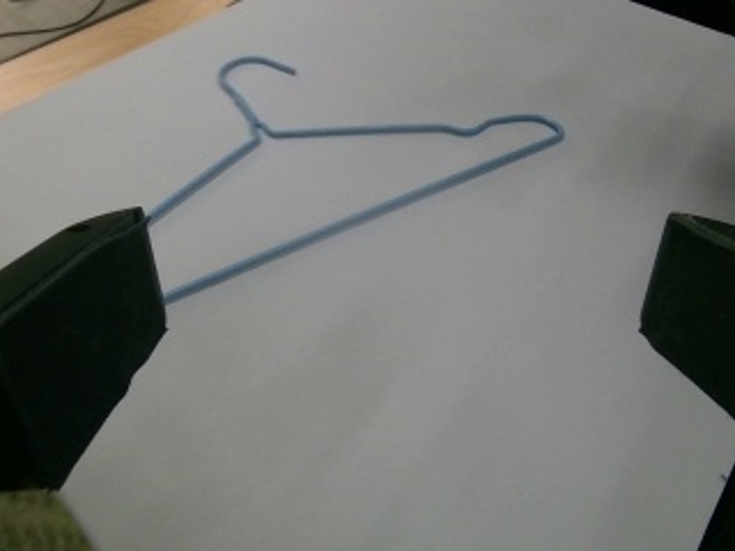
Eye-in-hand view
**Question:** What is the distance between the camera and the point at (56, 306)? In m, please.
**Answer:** 0.065 meters

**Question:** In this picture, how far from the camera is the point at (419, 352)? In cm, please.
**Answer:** 26.3 centimeters

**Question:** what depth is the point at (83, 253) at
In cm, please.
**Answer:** 7.0 centimeters

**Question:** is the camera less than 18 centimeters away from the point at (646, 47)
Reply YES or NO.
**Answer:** NO

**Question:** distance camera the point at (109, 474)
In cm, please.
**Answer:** 22.4 centimeters

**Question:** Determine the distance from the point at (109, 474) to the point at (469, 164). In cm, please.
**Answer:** 28.0 centimeters

